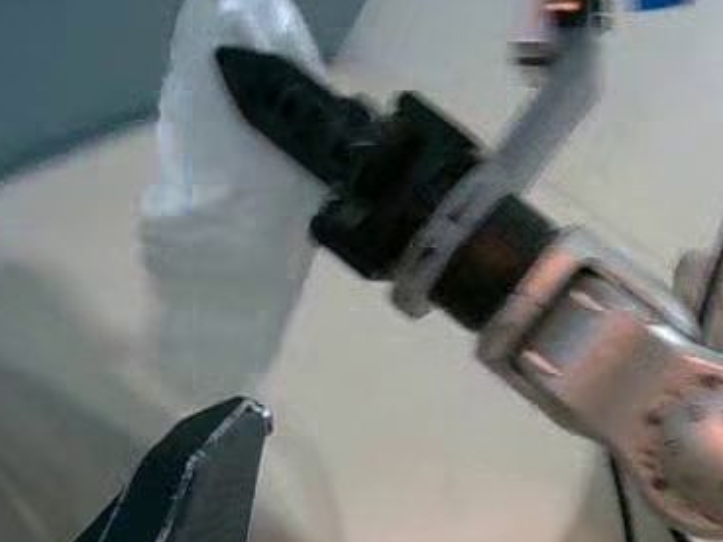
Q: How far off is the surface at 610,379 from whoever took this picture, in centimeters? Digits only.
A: 23.0
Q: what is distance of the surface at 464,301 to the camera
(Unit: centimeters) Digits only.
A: 24.9
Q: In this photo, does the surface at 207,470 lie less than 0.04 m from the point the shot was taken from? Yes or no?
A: No
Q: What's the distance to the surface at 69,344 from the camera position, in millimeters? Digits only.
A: 435
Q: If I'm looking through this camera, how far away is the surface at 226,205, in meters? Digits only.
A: 0.295
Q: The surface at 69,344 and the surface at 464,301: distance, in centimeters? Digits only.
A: 26.3
